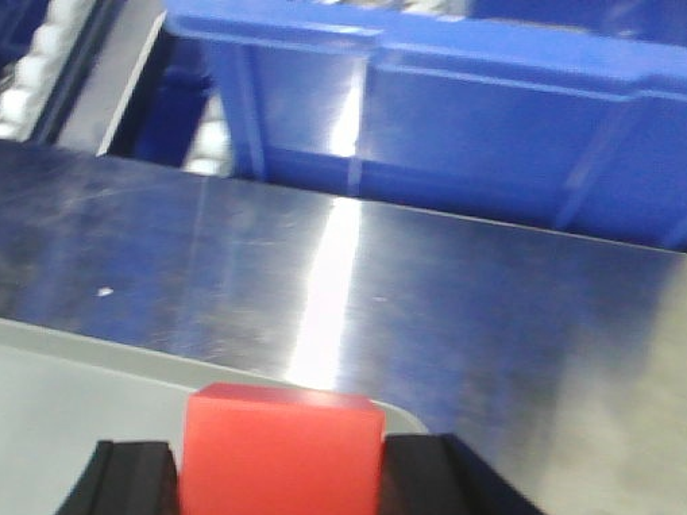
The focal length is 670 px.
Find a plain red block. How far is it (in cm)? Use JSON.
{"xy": [280, 476], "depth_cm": 10.6}
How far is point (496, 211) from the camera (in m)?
0.45
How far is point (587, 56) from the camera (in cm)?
31.0
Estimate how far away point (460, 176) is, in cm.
42.4
